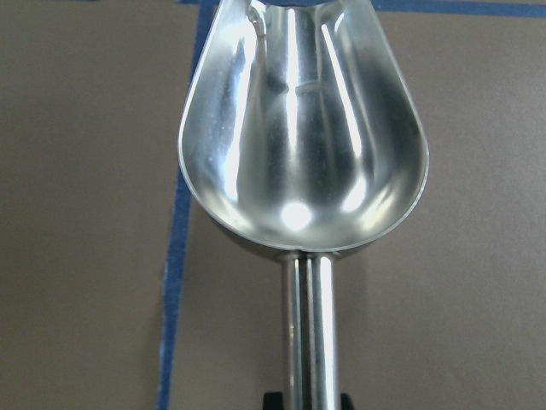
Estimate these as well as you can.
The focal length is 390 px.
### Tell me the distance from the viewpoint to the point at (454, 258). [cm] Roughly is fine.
The point at (454, 258) sits about 22 cm away.

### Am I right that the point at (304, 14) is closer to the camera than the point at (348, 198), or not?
no

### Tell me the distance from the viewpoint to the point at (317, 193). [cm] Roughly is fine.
The depth is 19 cm.

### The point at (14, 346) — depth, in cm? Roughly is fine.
The point at (14, 346) sits about 21 cm away.

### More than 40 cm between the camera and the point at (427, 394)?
no

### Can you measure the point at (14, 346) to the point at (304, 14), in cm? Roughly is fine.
Estimated: 24 cm.

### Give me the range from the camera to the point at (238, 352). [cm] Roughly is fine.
Close to 21 cm.

